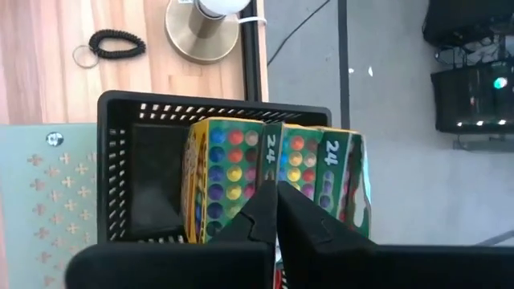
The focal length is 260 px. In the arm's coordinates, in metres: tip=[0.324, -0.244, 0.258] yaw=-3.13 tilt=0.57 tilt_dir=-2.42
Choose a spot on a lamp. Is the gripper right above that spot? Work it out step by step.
Lamp: pixel (202, 21)
Going straight down, the gripper lands at: (206, 168)
Error right in the picture ≈ 0.019 m
Error up in the picture ≈ 0.163 m
Picture right, in the arm's axes = (cos(yaw), sin(yaw)) = (cos(-3.13), sin(-3.13)) = (-1.000, -0.012)
Picture up, in the arm's axes = (-sin(yaw), cos(yaw)) = (0.012, -1.000)
Move = error right * picture right + error up * picture up = 0.019 * (-1.000, -0.012) + 0.163 * (0.012, -1.000) = (-0.017, -0.163) m
Target = tip + move = (0.324, -0.244) + (-0.017, -0.163) = (0.307, -0.407) m
Length of the move = sqrt((-0.017)^2 + (-0.163)^2) = 0.164 m
Lined up (within 0.02 m)? 0.164 >= 0.02, so no
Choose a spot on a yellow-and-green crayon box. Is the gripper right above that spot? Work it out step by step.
Yellow-and-green crayon box: pixel (290, 141)
Going straight down, the gripper lands at: (206, 168)
Error right in the picture ≈ 0.014 m
Error up in the picture ≈ 0.020 m
Picture right, in the arm's axes = (cos(yaw), sin(yaw)) = (cos(-3.13), sin(-3.13)) = (-1.000, -0.012)
Picture up, in the arm's axes = (-sin(yaw), cos(yaw)) = (0.012, -1.000)
Move = error right * picture right + error up * picture up = 0.014 * (-1.000, -0.012) + 0.020 * (0.012, -1.000) = (-0.014, -0.020) m
Target = tip + move = (0.324, -0.244) + (-0.014, -0.020) = (0.310, -0.264) m
Length of the move = sqrt((-0.014)^2 + (-0.020)^2) = 0.024 m
Lined up (within 0.02 m)? 0.024 >= 0.02, so no
